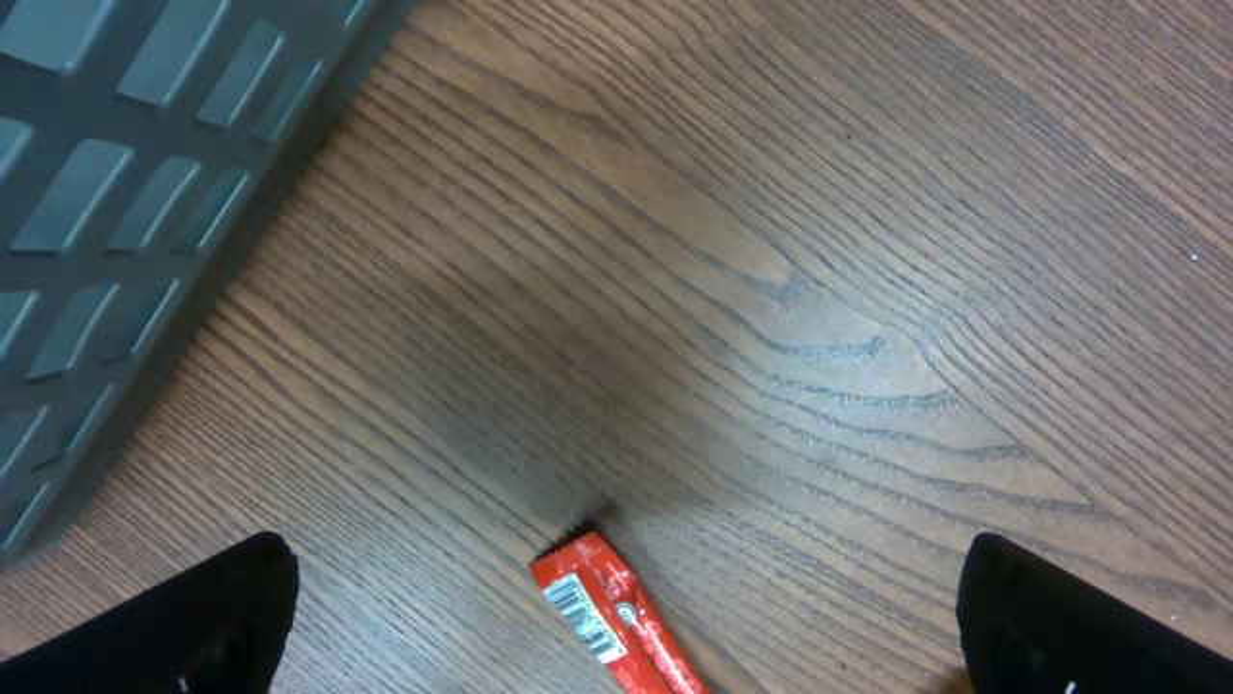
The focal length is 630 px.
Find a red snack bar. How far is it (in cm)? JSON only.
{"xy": [588, 585], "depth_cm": 21.5}
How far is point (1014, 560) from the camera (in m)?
0.082
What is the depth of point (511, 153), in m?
0.214
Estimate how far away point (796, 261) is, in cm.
21.2
